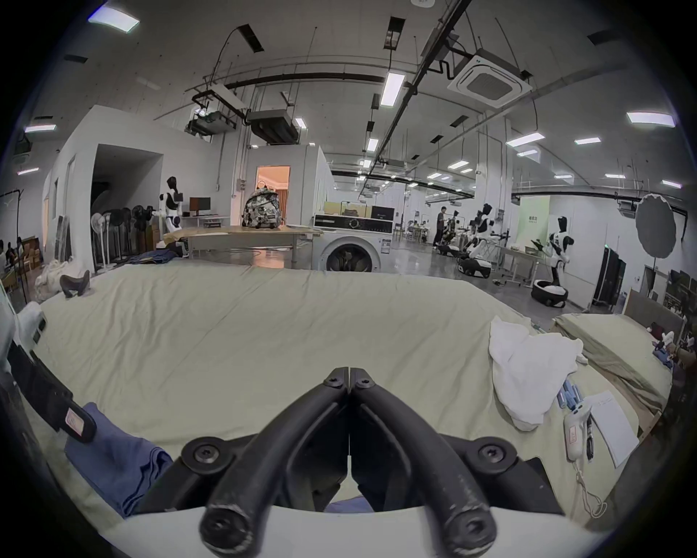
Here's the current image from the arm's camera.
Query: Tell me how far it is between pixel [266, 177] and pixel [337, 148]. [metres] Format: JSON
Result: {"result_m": 3.3}
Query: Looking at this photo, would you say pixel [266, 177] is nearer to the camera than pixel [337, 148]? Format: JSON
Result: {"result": true}
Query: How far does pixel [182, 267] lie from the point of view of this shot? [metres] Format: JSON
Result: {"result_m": 0.8}
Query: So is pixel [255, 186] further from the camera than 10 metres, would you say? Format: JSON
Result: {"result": false}
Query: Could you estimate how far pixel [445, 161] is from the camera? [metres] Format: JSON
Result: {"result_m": 6.9}
